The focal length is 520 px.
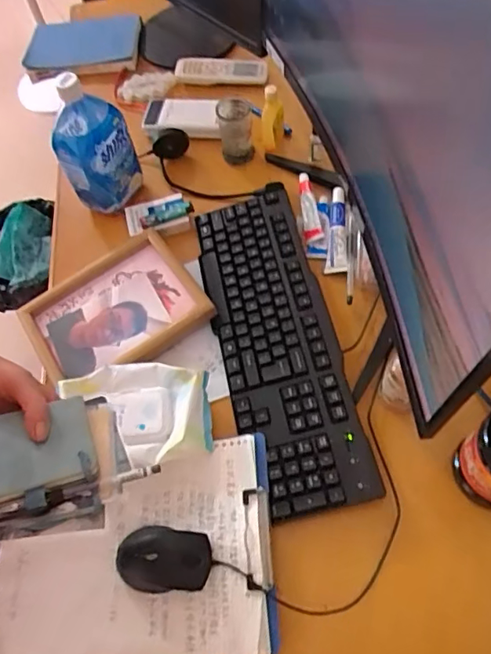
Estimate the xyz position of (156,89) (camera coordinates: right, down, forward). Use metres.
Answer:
(-0.163, -0.436, 0.946)

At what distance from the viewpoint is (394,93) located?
991mm

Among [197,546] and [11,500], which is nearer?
[11,500]

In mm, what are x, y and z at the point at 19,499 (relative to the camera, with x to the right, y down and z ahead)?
(-191, 145, 435)

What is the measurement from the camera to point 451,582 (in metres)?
0.552

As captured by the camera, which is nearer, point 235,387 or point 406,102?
point 235,387

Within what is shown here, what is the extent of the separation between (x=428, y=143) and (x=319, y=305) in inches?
22.69

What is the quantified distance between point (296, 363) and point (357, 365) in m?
0.082

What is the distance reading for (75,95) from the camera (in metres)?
0.666

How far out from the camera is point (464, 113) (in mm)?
958

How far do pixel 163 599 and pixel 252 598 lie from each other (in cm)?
9.5

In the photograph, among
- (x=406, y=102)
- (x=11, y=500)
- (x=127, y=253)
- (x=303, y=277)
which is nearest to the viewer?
(x=11, y=500)

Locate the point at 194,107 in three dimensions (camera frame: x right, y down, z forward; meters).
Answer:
(-0.089, -0.379, 0.893)

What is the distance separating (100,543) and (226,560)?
0.468 ft

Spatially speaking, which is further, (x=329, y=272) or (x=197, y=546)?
(x=329, y=272)

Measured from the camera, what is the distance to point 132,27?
40.84 inches

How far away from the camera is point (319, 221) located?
0.754 m

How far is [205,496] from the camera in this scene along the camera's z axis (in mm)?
577

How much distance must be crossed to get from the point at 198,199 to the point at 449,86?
0.522m

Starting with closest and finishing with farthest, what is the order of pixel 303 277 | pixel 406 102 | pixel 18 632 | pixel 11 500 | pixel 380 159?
pixel 11 500
pixel 18 632
pixel 303 277
pixel 406 102
pixel 380 159

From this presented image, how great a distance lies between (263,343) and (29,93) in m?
2.131

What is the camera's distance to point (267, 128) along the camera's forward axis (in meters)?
0.849

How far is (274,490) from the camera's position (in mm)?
561
